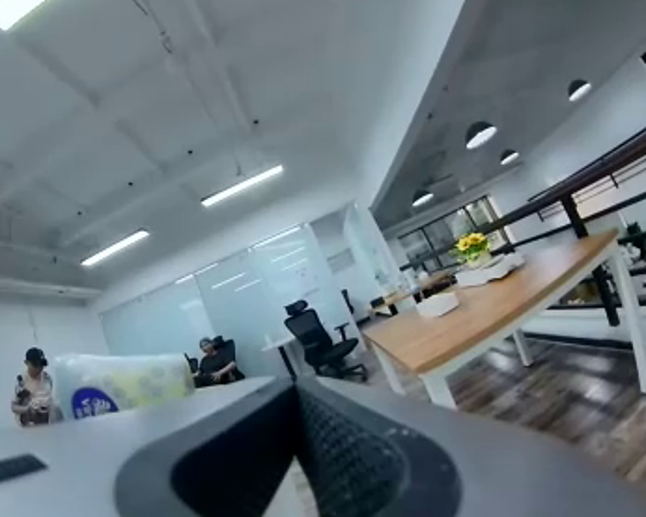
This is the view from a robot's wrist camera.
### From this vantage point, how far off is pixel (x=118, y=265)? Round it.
about 15 ft

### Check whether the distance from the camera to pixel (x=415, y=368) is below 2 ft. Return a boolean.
false

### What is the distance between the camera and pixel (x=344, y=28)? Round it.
about 8 ft

